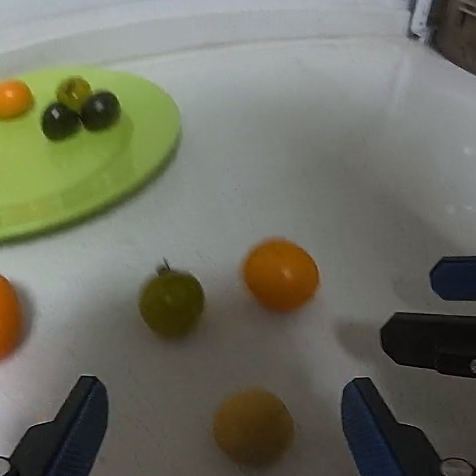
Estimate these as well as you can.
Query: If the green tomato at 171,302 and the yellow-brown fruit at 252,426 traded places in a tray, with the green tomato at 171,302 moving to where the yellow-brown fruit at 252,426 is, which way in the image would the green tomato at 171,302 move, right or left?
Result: Right
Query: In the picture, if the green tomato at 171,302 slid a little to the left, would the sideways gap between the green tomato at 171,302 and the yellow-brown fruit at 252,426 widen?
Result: Yes
